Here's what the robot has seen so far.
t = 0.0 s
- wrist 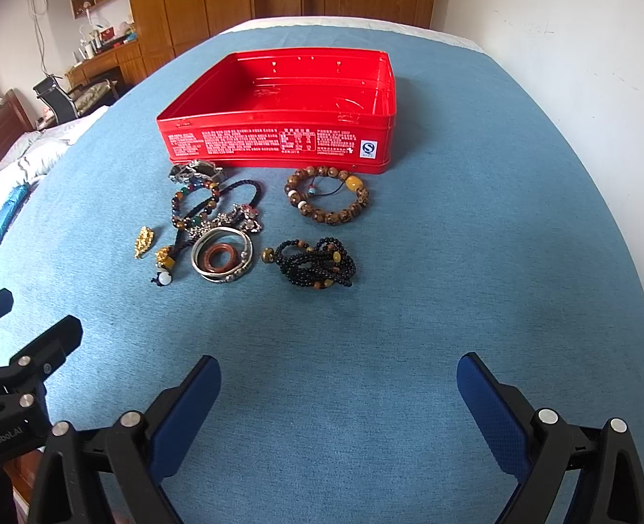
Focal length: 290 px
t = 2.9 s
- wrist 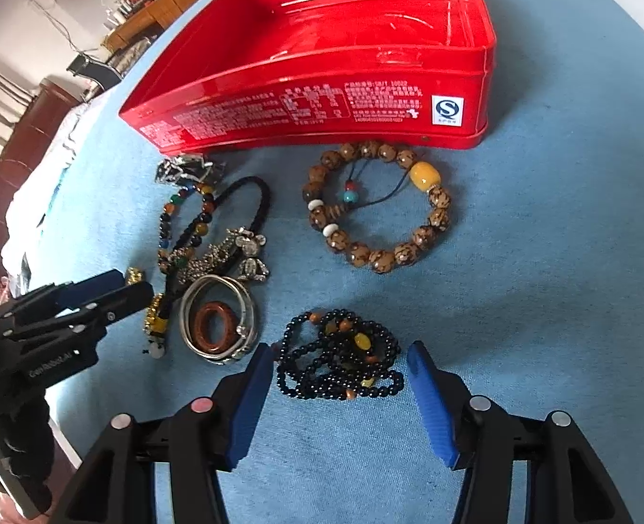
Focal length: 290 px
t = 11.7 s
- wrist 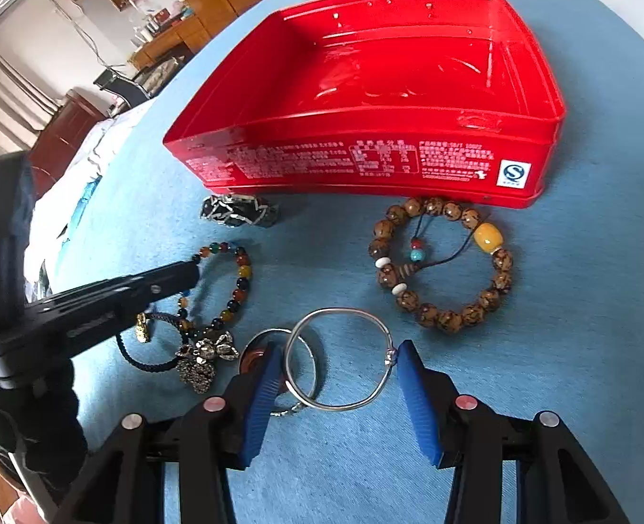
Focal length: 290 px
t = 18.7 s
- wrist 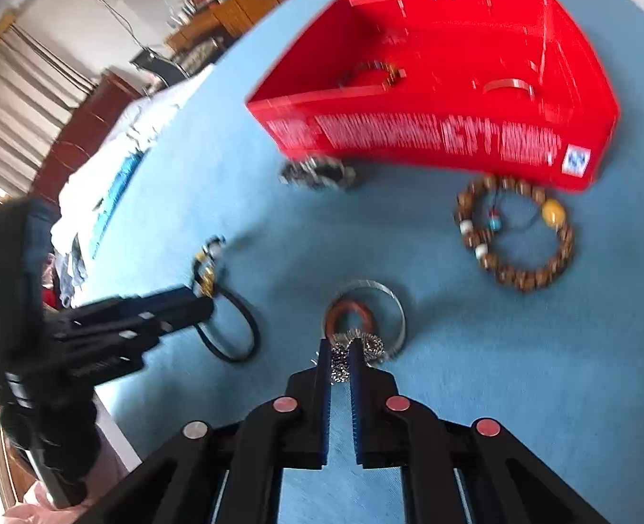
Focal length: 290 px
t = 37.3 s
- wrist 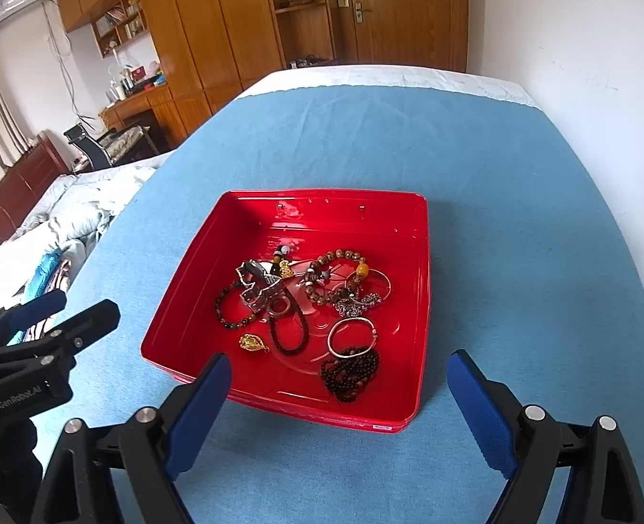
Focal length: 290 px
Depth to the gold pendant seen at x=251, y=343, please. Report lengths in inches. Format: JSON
{"estimate_in": 11.0}
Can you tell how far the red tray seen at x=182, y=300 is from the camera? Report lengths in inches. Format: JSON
{"estimate_in": 11.3}
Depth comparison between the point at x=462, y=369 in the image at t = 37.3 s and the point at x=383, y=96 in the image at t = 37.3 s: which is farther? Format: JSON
{"estimate": "point at x=383, y=96 in the image at t = 37.3 s"}
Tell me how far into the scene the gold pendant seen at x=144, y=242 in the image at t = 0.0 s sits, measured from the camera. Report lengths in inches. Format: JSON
{"estimate_in": 9.0}
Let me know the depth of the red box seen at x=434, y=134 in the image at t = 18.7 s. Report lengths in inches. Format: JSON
{"estimate_in": 5.9}
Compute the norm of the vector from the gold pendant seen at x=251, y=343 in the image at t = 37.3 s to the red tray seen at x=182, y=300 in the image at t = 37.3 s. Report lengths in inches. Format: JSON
{"estimate_in": 3.5}
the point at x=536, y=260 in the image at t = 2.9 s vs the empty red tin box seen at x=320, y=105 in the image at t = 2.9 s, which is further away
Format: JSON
{"estimate": "empty red tin box seen at x=320, y=105 in the image at t = 2.9 s"}
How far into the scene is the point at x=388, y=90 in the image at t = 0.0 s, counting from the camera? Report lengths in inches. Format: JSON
{"estimate_in": 11.0}
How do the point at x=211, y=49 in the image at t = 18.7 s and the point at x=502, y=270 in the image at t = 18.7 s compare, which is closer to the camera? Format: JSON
{"estimate": "point at x=502, y=270 in the image at t = 18.7 s"}
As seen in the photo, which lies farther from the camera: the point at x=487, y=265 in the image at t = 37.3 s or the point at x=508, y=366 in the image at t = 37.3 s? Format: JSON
{"estimate": "point at x=487, y=265 in the image at t = 37.3 s"}
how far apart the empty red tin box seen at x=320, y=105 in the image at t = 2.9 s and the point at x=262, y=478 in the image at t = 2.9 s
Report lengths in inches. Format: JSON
{"estimate_in": 7.5}
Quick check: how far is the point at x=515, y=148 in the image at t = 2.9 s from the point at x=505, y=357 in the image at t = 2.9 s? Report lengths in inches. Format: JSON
{"estimate_in": 4.4}
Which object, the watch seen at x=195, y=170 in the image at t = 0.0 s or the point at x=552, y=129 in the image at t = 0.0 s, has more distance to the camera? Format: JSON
{"estimate": "point at x=552, y=129 in the image at t = 0.0 s"}
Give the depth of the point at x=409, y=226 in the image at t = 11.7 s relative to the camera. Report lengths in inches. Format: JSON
{"estimate_in": 6.0}
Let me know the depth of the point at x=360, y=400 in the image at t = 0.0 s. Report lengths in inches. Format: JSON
{"estimate_in": 6.3}
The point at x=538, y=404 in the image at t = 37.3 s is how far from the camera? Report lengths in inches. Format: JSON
{"estimate_in": 7.6}
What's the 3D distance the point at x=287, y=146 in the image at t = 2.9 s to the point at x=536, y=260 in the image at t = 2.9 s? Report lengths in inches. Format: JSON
{"estimate_in": 6.1}
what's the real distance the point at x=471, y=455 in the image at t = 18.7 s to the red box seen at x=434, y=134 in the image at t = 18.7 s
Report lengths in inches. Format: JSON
{"estimate_in": 6.2}
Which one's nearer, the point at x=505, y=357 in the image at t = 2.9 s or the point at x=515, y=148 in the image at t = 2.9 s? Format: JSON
{"estimate": "point at x=505, y=357 in the image at t = 2.9 s"}
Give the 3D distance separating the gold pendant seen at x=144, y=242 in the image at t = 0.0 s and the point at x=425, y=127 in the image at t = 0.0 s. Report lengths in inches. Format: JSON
{"estimate_in": 13.7}
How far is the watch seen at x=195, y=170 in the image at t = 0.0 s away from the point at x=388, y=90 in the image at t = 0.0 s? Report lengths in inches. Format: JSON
{"estimate_in": 8.9}
